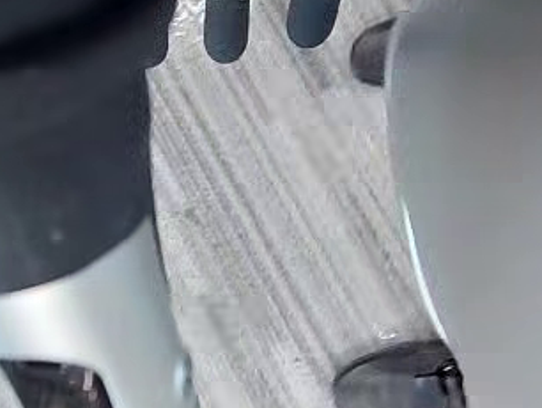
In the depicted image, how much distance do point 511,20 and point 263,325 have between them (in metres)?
0.521

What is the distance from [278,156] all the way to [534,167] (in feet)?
1.608

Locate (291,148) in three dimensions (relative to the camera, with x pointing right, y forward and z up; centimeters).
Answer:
(2.0, 57.3, 5.9)

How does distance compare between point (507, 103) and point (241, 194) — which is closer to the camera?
point (507, 103)

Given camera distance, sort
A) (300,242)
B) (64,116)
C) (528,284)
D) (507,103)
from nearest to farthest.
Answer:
1. (64,116)
2. (507,103)
3. (528,284)
4. (300,242)

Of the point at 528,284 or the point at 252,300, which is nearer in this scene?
the point at 528,284

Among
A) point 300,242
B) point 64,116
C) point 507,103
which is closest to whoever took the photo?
point 64,116

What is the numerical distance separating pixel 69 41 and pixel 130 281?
2.8cm

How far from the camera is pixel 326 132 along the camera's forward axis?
570 mm

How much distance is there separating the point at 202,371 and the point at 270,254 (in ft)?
0.492

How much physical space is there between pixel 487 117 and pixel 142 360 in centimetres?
6.6

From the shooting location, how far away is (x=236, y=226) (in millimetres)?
582

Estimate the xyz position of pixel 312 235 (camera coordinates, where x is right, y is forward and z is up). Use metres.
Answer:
(0.041, 0.576, -0.032)

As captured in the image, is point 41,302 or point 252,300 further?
point 252,300

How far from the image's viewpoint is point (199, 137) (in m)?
0.580

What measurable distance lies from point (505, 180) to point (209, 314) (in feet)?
1.721

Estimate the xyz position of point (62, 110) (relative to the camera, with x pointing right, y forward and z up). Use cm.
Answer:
(-1.9, 4.6, 0.8)

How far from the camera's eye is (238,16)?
0.606 feet

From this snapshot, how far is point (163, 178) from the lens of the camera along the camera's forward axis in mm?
586

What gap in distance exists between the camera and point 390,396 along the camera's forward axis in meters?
0.563

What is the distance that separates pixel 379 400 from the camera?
56.6 cm

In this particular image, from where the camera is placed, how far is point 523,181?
0.089 metres

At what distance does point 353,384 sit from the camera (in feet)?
1.883
